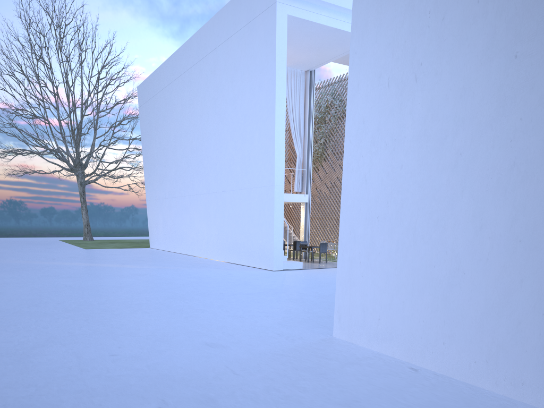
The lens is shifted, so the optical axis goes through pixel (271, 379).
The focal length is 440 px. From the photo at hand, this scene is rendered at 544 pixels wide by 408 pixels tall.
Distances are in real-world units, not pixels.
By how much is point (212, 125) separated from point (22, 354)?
7766 millimetres

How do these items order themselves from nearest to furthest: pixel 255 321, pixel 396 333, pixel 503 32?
1. pixel 503 32
2. pixel 396 333
3. pixel 255 321

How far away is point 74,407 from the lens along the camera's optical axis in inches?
80.2

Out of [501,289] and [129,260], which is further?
[129,260]

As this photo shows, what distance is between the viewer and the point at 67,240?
17894 mm

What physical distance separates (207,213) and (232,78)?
8.63ft

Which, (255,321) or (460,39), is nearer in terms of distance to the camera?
(460,39)

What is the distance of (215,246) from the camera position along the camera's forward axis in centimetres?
962

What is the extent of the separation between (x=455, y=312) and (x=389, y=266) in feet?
1.84

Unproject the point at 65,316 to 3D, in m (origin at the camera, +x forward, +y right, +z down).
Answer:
(3.93, -1.85, -0.56)

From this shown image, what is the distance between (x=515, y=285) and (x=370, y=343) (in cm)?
107

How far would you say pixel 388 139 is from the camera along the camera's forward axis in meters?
2.59

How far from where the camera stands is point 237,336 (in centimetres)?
333

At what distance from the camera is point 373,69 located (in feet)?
8.53

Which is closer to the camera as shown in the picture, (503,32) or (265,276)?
(503,32)

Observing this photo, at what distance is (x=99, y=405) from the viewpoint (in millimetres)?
2057

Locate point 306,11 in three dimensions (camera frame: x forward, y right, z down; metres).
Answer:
(6.66, 0.53, -5.61)

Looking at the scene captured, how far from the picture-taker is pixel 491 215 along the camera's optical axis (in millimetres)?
2130

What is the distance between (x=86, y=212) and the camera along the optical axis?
58.7ft

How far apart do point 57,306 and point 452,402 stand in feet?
12.8

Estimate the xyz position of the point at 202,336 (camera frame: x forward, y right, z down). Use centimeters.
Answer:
(331, -52, -33)

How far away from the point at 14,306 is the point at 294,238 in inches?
380

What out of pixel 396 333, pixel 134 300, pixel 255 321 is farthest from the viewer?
pixel 134 300
